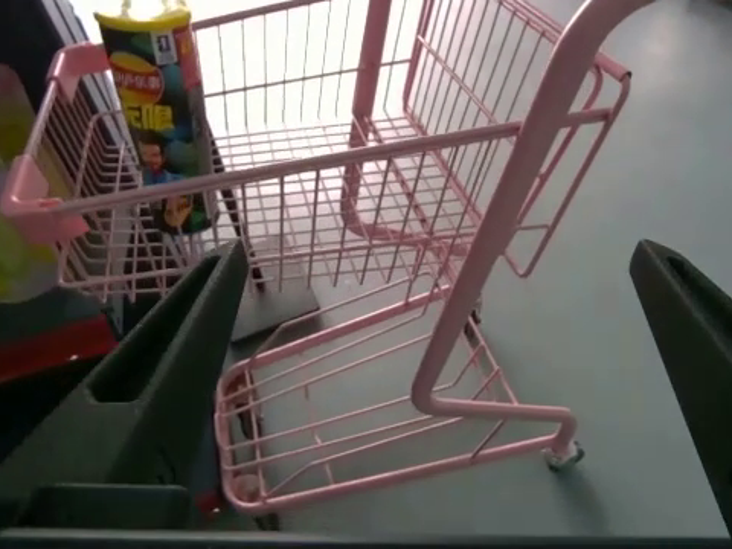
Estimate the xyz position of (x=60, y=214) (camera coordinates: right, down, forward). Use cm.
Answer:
(-21.1, -4.1, 35.9)

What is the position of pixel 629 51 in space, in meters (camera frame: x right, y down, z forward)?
(1.231, -1.047, 2.278)

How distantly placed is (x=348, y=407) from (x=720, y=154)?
1.635 m

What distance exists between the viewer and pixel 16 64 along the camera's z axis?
23.35 inches

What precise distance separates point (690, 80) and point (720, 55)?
11.31 inches

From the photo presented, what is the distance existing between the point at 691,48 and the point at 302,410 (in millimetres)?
2454

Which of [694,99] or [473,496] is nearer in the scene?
[473,496]

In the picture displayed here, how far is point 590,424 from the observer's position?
3.540ft

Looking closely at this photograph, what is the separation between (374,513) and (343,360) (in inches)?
13.14

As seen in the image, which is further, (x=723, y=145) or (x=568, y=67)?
(x=723, y=145)

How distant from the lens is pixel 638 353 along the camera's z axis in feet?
3.890

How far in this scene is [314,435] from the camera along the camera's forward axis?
1.041 metres

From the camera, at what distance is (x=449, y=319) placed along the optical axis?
0.510m

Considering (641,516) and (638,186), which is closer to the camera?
(641,516)

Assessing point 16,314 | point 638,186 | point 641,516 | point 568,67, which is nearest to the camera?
point 568,67

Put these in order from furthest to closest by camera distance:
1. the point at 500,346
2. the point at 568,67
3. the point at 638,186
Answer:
the point at 638,186
the point at 500,346
the point at 568,67

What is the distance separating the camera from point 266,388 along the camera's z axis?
1108 millimetres

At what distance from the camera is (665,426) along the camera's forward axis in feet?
3.501

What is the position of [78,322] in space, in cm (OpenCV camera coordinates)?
(-32.2, 5.4, 58.4)

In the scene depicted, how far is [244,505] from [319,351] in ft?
1.368

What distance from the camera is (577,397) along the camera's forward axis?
1.122 meters

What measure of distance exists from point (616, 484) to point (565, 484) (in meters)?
0.107

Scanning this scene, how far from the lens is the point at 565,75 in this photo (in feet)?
1.087
